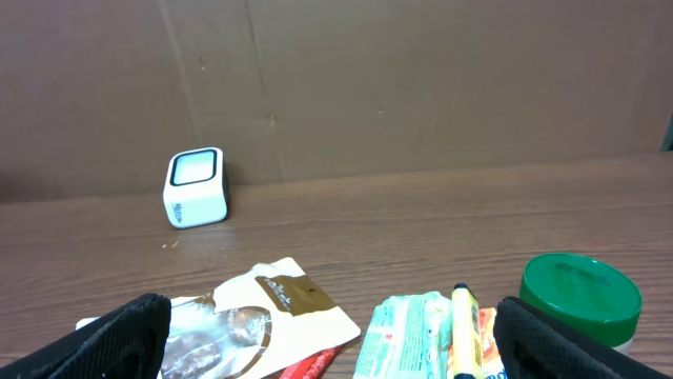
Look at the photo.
The photo places the point at (429,226) at a depth of forty-six centimetres.
The distance from the camera to the point at (22,264) is fifty centimetres.
Of the point at (294,260) and the point at (272,297), the more remote from the camera is the point at (294,260).
The point at (670,259) sits thirty-five centimetres from the camera.
